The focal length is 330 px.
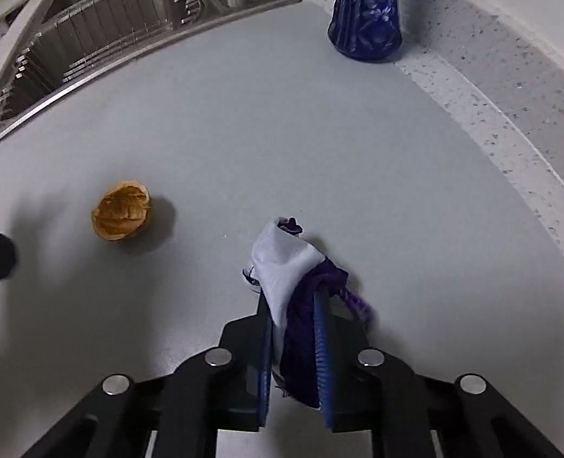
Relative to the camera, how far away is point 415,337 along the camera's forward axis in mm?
130

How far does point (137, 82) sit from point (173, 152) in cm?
9.8

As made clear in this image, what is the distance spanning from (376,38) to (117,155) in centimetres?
19.2

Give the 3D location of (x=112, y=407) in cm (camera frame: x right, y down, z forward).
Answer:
(-3.8, 4.0, 6.0)

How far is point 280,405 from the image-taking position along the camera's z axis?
0.407 ft

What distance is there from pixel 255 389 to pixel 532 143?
0.206 metres

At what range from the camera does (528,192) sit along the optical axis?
15.1cm

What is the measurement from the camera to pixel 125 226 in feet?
0.535

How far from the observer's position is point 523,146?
0.164m

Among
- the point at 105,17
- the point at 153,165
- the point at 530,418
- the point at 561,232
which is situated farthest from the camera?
the point at 105,17

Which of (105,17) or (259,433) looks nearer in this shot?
(259,433)

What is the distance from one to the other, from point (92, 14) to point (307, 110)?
0.516 m

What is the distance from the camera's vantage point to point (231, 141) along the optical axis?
7.48 inches

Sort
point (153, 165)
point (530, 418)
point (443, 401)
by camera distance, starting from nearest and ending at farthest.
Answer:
point (443, 401) → point (530, 418) → point (153, 165)

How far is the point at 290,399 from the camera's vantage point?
0.410 feet

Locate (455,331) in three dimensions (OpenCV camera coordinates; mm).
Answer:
(76, 46, 128)

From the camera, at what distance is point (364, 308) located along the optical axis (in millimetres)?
133

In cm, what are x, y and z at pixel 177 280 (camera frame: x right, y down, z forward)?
(-5.0, 2.5, 15.4)

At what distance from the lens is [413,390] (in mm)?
66

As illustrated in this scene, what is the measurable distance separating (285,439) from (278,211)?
4.20 inches

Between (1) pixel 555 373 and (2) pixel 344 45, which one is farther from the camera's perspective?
(2) pixel 344 45

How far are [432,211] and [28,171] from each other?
0.284 metres
